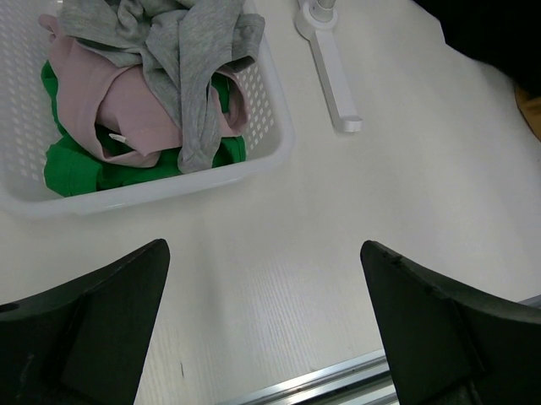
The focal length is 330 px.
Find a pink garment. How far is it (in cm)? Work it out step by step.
Location: (106, 94)
Endpoints: (58, 114), (138, 65)
Span in pixels = √((138 - 58)² + (114 - 65)²) = 94 px
True span ≈ 8.9 cm
Distance from the camera = focal length × true span / span in pixels = 330 × 8.9 / 94 = 31.2 cm
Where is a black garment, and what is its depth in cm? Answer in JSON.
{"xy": [496, 33], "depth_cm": 53.6}
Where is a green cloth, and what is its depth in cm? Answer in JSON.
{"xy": [73, 173], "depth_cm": 29.6}
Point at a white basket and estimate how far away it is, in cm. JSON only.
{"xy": [29, 131], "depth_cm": 31.1}
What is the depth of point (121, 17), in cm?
30.1
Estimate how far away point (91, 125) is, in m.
0.299
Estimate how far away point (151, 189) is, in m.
0.279
